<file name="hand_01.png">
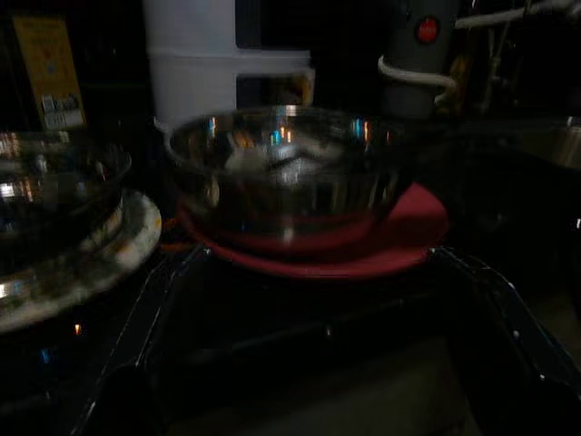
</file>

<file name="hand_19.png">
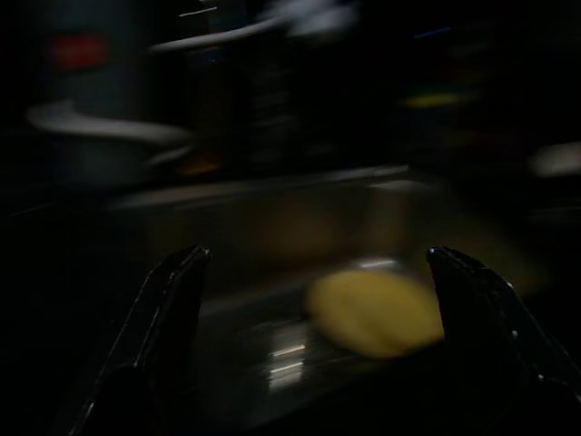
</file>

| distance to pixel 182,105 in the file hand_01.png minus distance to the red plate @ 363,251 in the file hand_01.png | 22.3cm |
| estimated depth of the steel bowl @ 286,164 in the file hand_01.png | 28.6cm |
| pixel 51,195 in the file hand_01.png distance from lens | 26.2cm |
